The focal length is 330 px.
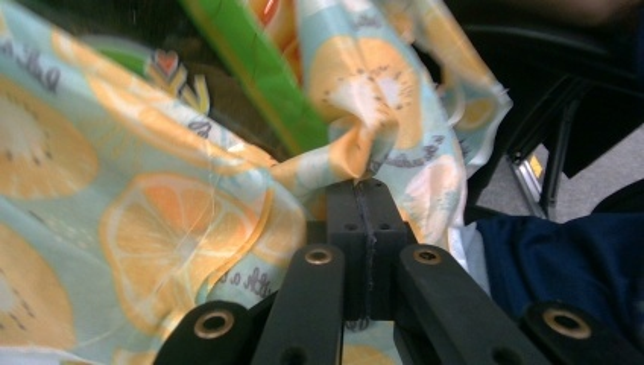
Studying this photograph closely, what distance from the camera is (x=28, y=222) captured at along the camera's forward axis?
0.372 ft

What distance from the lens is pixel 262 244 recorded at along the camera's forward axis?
0.116 m

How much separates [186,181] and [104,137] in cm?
2.8

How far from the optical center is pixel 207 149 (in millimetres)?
105

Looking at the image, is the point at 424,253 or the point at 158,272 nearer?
the point at 424,253

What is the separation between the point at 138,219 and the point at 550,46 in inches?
15.31

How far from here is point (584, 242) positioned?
11.46 inches

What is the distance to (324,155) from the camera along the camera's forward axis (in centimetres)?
11.9

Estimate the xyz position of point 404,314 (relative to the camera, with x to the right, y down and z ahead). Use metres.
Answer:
(0.019, 0.030, 0.076)

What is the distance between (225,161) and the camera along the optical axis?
0.106 m

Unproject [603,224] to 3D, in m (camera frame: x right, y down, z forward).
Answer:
(0.257, 0.038, 0.299)

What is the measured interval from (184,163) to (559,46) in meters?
0.379

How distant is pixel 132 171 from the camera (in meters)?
0.111

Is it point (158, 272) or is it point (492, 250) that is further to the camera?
point (492, 250)

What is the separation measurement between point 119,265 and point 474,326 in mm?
125

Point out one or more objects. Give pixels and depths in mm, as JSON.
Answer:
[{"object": "fabric", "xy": [357, 157], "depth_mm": 118}, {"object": "blue sleeve", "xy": [555, 266], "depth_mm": 279}]

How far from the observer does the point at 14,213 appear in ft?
0.363

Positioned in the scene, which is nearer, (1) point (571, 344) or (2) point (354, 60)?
(1) point (571, 344)
